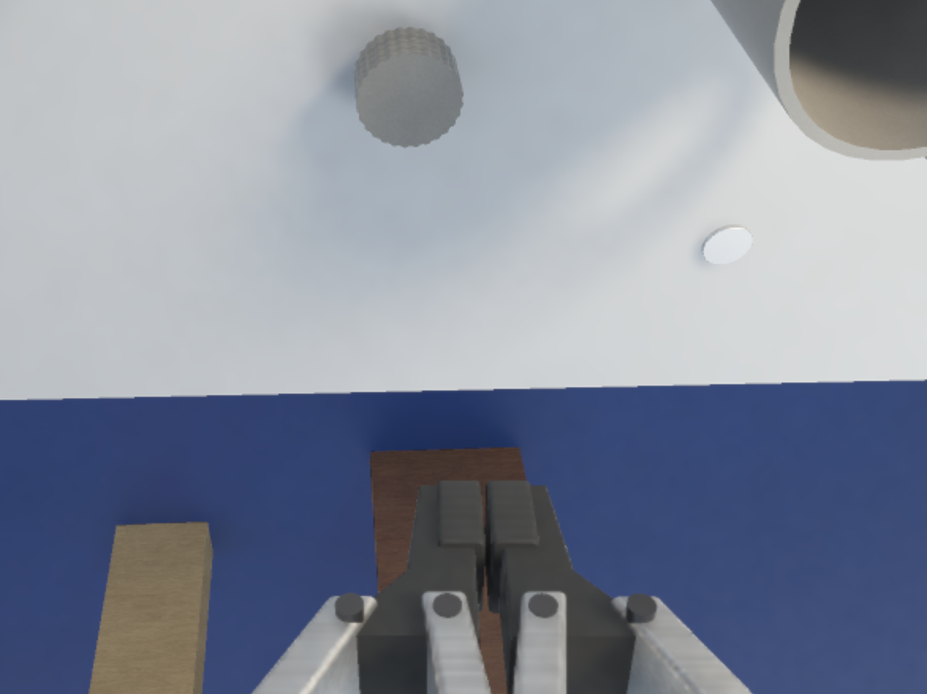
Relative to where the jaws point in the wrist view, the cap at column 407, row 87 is 5.2 cm up.
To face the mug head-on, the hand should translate 9.7 cm right and 6.8 cm up.
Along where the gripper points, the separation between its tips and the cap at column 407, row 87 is 12.3 cm.
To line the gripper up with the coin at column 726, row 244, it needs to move 10.2 cm right.
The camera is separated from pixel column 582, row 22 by 25.6 cm.
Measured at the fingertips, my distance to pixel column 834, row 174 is 21.6 cm.
